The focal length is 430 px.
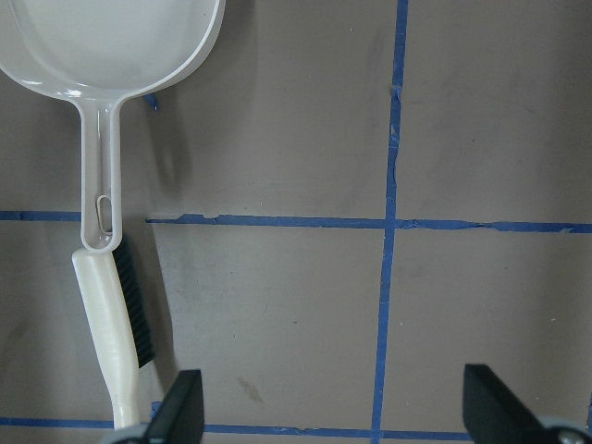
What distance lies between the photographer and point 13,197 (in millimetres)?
442

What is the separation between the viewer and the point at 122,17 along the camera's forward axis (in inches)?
16.04

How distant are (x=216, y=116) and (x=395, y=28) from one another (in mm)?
189

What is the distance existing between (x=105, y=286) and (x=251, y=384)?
0.620ft

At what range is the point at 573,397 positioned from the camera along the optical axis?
46.7 cm

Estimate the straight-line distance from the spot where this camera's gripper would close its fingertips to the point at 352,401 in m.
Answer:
0.347

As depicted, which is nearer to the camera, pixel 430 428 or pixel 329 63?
pixel 329 63

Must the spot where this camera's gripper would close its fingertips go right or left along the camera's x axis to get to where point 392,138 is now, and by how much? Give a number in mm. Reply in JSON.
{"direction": "right", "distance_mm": 81}

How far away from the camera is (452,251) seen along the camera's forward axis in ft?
1.446

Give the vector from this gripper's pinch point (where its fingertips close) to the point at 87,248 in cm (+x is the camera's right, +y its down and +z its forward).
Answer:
(-18.7, -3.6, 19.8)

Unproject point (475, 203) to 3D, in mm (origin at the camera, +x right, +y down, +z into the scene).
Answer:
(178, -19, 431)

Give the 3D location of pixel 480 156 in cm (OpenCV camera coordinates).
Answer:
(18.0, -6.4, 42.3)

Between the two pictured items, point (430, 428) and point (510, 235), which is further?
point (430, 428)

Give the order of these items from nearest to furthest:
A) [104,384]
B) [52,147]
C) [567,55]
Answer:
1. [567,55]
2. [52,147]
3. [104,384]

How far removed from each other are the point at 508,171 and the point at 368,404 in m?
0.287

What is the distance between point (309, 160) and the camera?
16.84 inches

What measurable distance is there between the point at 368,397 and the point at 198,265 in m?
0.235

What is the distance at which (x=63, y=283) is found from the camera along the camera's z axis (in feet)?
1.499

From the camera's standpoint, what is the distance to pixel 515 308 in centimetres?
45.0

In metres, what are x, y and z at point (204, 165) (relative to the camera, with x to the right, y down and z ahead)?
(-0.093, -0.057, 0.431)

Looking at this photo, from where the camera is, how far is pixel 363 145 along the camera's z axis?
424 mm

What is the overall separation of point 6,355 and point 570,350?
61.4 centimetres

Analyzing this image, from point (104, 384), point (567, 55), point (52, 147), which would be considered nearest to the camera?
point (567, 55)

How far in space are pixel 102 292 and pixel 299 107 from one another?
0.254 metres

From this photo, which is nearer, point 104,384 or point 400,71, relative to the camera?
point 400,71

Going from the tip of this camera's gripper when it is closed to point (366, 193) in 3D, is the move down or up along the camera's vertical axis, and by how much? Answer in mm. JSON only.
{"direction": "up", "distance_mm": 86}

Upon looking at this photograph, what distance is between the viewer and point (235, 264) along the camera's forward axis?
0.449m
